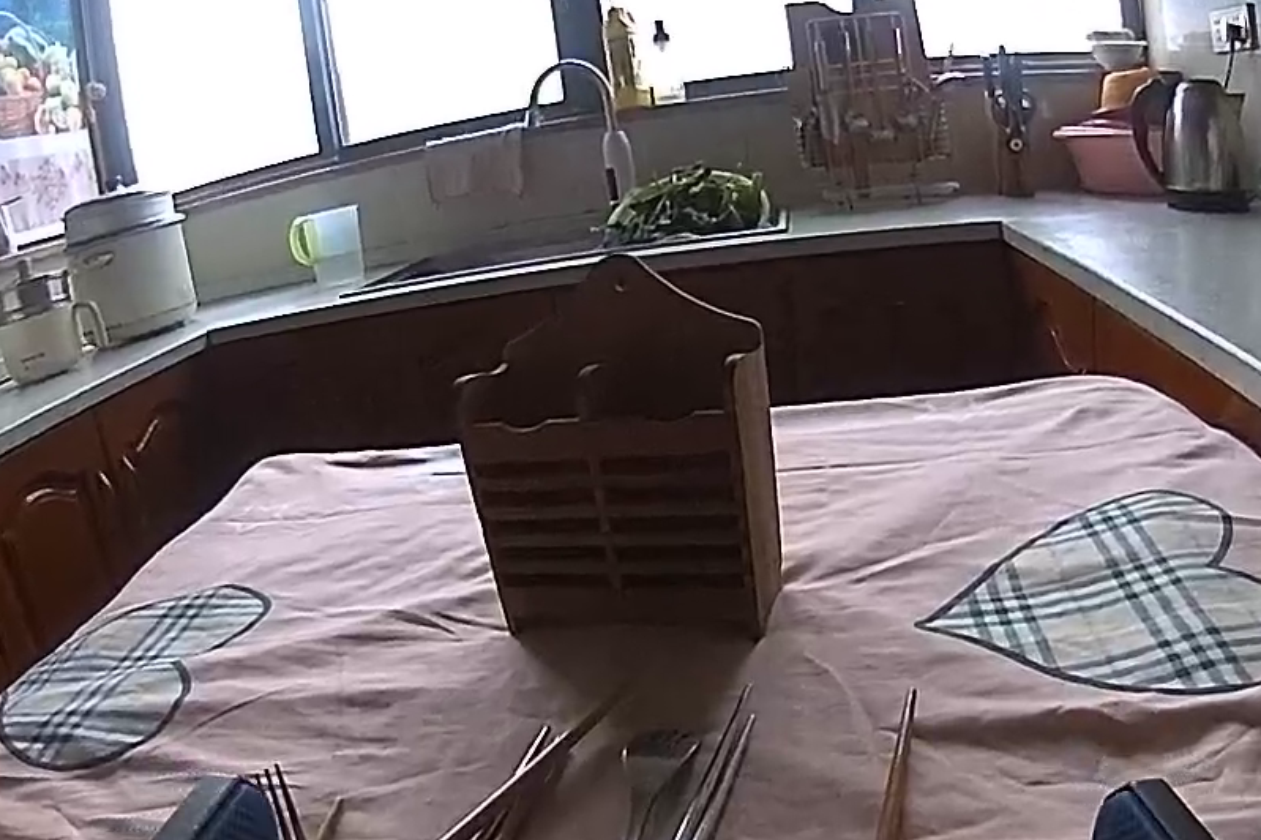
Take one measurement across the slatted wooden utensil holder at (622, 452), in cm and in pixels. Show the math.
Real span: about 19.0 cm
Edge pixels: (600, 261), (631, 623)
Span in the image = sqrt((631 - 600)^2 + (623 - 261)^2) = 363 px
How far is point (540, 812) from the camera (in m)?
0.369
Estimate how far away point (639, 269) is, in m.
0.497
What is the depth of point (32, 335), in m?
1.469
